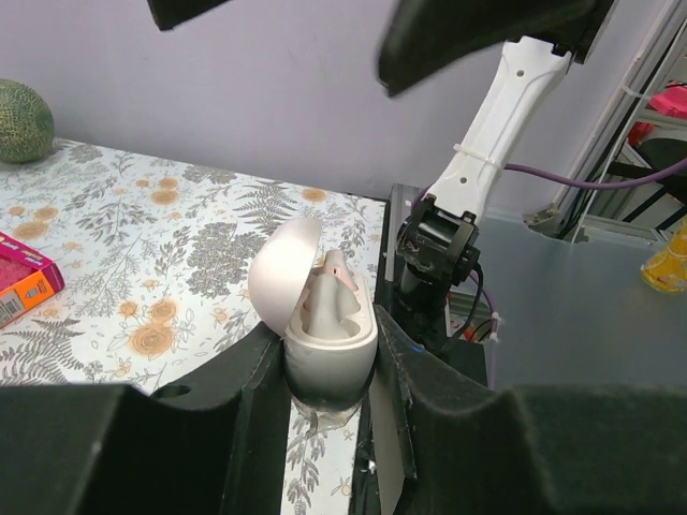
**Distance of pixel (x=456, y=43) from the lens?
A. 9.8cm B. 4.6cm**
A. 9.8cm

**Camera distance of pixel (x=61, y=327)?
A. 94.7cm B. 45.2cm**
B. 45.2cm

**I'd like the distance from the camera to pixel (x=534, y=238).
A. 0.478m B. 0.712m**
B. 0.712m

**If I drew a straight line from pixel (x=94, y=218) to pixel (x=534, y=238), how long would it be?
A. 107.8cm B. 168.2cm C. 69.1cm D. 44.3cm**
C. 69.1cm

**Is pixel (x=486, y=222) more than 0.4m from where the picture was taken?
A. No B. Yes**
B. Yes

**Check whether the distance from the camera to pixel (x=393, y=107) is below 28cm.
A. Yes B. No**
B. No

